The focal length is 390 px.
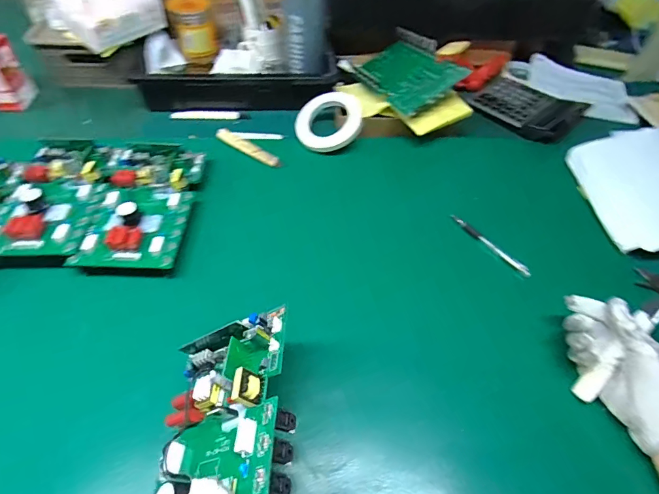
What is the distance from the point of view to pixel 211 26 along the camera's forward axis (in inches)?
32.29

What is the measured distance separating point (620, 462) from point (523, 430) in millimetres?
89

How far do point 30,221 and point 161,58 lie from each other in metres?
0.476

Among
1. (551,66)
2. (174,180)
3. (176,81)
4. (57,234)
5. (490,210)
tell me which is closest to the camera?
(57,234)

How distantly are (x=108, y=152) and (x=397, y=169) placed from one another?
18.23 inches

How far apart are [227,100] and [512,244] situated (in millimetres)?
639

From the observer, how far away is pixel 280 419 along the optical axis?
299 mm

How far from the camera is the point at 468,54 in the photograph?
0.843 m

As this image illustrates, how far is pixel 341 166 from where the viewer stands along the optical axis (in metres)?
0.673

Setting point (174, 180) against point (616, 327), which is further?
point (174, 180)

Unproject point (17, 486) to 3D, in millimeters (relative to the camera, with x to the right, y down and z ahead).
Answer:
(-313, 241, 390)

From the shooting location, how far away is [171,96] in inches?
29.25

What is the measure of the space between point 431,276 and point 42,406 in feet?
1.670

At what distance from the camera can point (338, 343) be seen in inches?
22.72

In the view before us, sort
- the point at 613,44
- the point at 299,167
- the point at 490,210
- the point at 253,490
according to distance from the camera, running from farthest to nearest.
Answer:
the point at 613,44
the point at 490,210
the point at 299,167
the point at 253,490

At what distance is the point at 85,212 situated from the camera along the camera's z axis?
521 millimetres

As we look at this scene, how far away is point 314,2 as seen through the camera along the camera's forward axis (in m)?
0.693

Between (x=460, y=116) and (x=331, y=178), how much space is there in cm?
23.8

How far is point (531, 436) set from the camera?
0.437m

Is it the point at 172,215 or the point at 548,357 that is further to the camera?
the point at 172,215

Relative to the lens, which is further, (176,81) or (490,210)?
(490,210)

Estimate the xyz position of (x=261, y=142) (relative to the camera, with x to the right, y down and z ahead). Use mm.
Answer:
(-120, -185, 685)

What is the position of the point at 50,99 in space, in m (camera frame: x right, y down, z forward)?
(-0.544, -0.287, 0.755)
